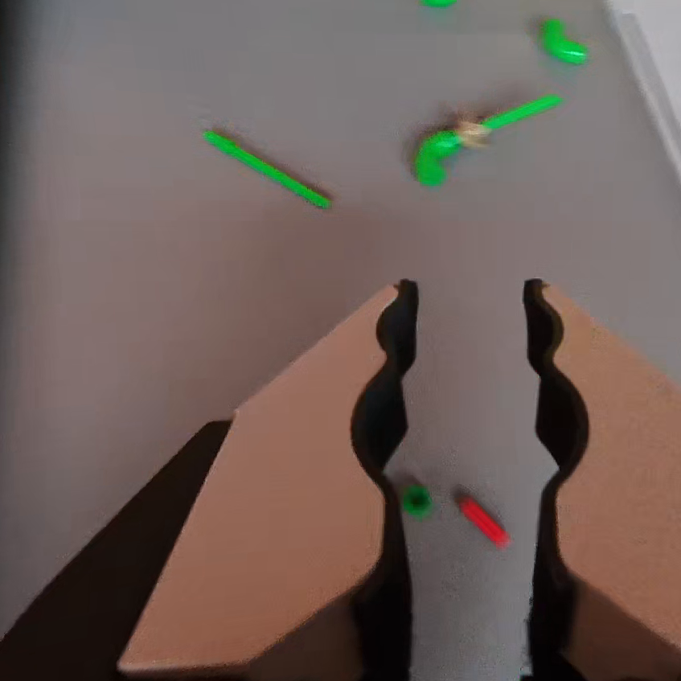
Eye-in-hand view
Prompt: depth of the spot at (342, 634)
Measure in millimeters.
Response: approximately 70 mm

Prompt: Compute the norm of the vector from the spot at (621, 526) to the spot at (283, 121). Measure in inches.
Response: approximately 8.0 in

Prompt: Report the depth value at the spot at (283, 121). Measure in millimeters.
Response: approximately 242 mm

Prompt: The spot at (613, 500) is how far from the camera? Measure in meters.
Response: approximately 0.075 m

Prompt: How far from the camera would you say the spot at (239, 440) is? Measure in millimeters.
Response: approximately 96 mm

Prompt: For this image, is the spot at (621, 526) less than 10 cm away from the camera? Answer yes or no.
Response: yes

